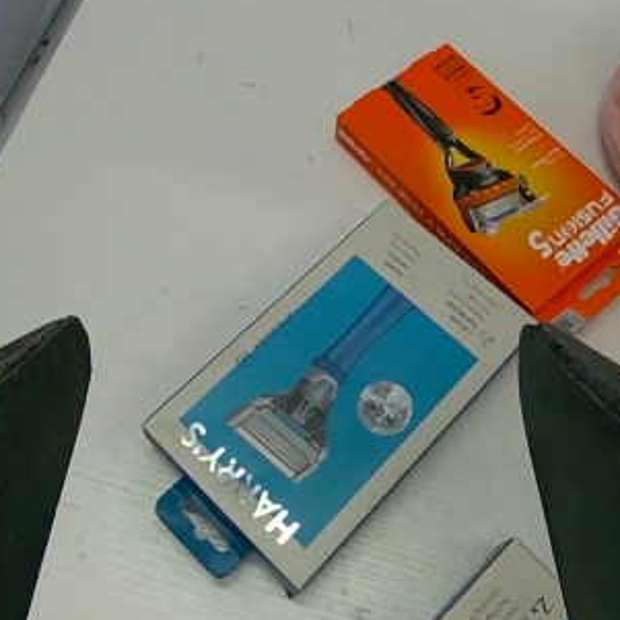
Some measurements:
Can you estimate how wide the box at [299, 427] actually is?
A: 10.9 cm
B: 6.0 cm
Answer:
A
The box at [299, 427] to the orange pack at [441, 134], how far?
A: 2.2 cm
B: 4.6 cm
C: 9.7 cm
D: 20.7 cm
Answer:
D
Actual length of the orange pack at [441, 134], please.
A: 4.3 cm
B: 40.6 cm
C: 19.2 cm
D: 9.1 cm
Answer:
C
Check the length of the box at [299, 427].
A: 20.7 cm
B: 42.7 cm
Answer:
A
Need the farther of the orange pack at [441, 134] and the box at [299, 427] from the camera.
A: the orange pack
B: the box
Answer:
A
